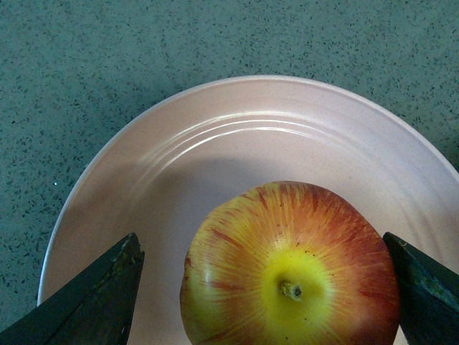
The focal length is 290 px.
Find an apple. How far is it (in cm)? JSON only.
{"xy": [287, 266], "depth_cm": 8.0}
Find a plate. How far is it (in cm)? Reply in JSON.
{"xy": [230, 136], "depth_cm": 16.2}
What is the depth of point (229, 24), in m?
0.21
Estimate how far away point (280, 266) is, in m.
0.08
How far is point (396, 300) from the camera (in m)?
0.08
